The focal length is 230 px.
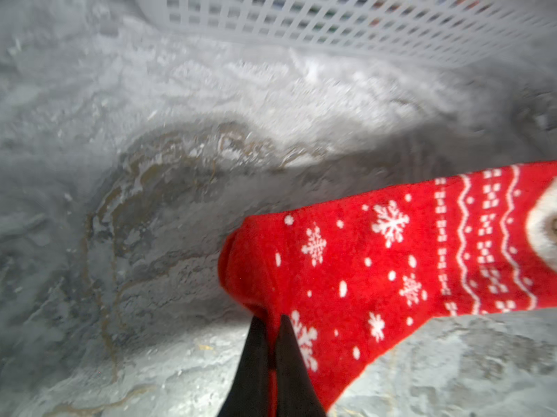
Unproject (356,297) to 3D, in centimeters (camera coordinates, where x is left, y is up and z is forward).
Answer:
(-5.0, -5.4, 15.4)

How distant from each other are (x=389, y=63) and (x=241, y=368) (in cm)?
24.2

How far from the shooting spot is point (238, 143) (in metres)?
0.154

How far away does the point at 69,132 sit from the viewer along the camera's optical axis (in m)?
0.124

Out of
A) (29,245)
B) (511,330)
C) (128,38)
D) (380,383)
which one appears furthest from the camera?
(511,330)

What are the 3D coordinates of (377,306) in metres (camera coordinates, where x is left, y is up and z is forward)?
(-0.065, -0.061, 0.158)

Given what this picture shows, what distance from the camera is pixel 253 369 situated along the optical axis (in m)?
0.068

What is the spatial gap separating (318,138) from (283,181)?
0.043 metres

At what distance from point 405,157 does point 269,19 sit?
0.475ft

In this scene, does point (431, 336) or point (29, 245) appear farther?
point (431, 336)

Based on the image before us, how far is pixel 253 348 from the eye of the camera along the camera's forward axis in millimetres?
76

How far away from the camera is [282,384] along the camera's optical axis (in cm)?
6.3

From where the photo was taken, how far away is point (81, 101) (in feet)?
0.418

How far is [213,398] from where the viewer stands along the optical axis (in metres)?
0.132

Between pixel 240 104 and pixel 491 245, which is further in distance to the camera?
pixel 491 245

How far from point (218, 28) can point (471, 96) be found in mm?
253

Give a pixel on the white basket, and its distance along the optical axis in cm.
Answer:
(342, 32), 14.9 cm

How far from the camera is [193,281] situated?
136mm
